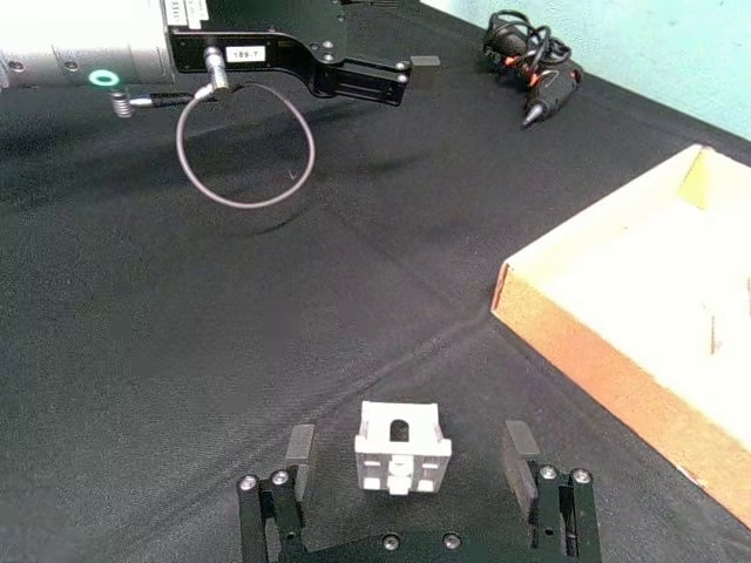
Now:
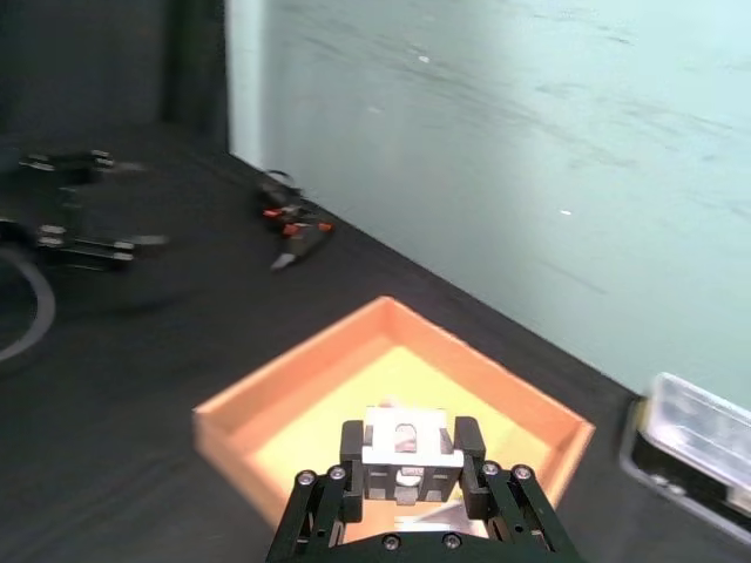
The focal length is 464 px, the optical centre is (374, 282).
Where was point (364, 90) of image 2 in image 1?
out of view
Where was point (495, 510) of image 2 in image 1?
on the gripper
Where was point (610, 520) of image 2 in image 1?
out of view
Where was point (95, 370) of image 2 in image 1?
[357, 224]
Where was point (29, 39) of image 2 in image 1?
out of view
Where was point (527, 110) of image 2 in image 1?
out of view
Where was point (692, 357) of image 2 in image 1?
out of view
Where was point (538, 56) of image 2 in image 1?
out of view
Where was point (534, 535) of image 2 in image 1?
on the gripper
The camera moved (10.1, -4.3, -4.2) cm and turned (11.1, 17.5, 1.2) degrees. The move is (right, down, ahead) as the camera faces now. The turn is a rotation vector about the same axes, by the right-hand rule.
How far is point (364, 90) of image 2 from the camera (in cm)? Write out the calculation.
Same point in image 1: out of view, so can't triangulate
Depth by eye ≈ 87.0 cm
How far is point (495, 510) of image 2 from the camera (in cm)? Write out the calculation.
Same point in image 1: it moves with the camera, so can't triangulate
Depth by eye ≈ 13.1 cm
